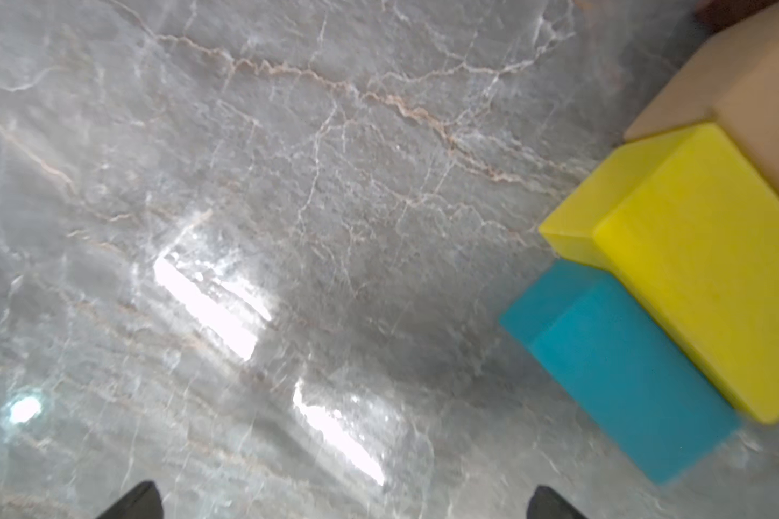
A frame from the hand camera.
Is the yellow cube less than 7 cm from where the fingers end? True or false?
False.

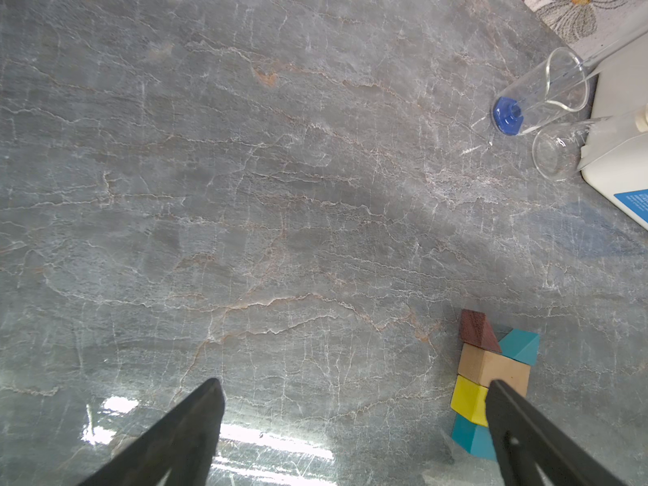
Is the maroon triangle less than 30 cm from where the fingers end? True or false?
True.

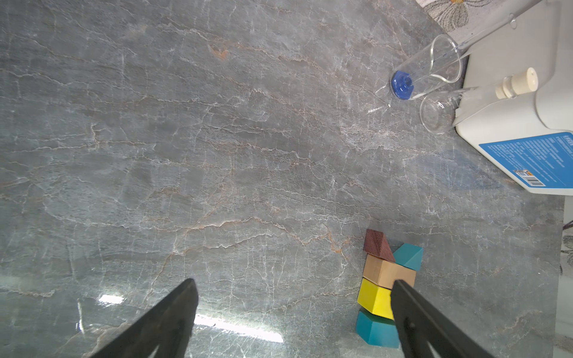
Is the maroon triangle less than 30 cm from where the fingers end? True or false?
True.

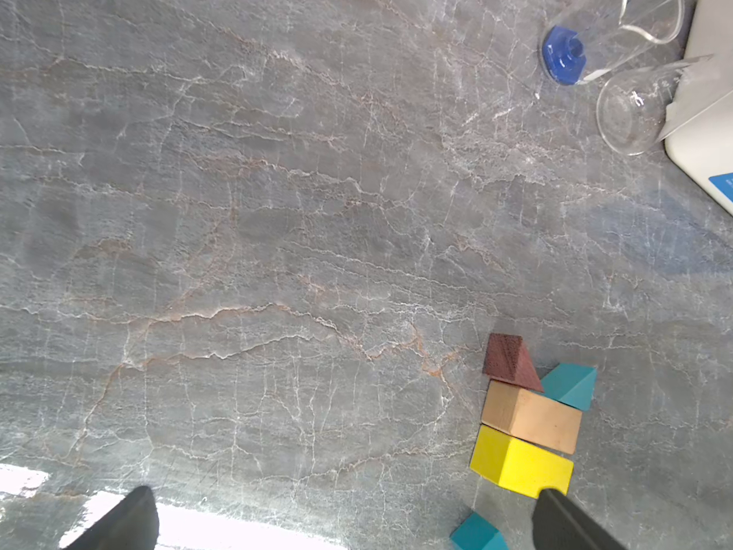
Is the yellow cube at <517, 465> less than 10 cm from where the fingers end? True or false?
False.

